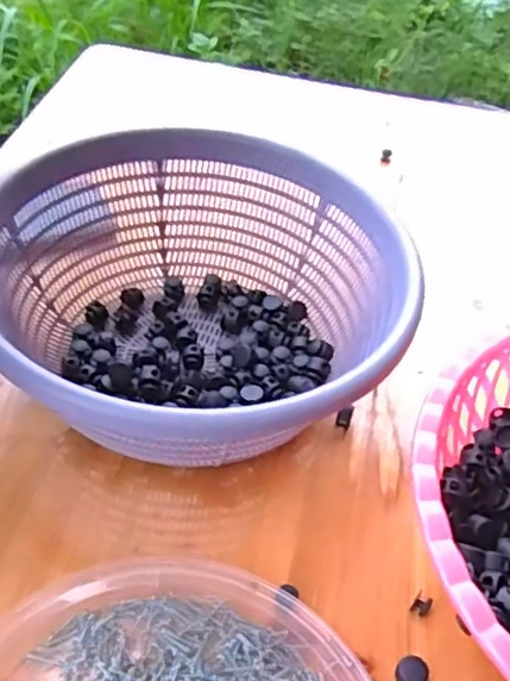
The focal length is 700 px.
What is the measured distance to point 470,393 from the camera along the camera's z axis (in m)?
0.432

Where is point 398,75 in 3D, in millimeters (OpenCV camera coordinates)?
(441, -807, 2332)

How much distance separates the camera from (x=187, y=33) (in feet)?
7.238

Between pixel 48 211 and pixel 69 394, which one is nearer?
pixel 69 394

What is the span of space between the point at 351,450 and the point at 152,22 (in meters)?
2.040

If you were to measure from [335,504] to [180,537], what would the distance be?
0.106 meters

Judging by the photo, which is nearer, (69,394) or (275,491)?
(69,394)

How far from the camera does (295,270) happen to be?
0.575 m

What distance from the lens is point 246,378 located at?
1.660ft

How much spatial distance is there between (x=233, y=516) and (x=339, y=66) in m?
2.244

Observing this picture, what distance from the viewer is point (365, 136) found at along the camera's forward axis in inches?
31.41

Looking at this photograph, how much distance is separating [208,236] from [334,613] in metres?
0.324

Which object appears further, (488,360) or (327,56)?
(327,56)

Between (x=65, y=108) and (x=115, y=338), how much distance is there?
370 millimetres

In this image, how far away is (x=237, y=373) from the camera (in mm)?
509

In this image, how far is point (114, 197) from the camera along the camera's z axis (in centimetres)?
55.2

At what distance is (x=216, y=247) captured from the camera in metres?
0.597

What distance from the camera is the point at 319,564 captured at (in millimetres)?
425

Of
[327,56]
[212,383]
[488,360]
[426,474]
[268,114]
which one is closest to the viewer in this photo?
[426,474]

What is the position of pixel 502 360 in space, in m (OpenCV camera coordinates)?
(0.151, 0.013, 0.440)

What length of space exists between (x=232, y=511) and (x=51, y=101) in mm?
539

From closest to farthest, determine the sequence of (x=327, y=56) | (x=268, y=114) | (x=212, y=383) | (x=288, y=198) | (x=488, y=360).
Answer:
1. (x=488, y=360)
2. (x=212, y=383)
3. (x=288, y=198)
4. (x=268, y=114)
5. (x=327, y=56)

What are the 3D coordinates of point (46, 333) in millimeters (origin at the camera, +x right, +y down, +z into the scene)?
(-155, -4, 518)
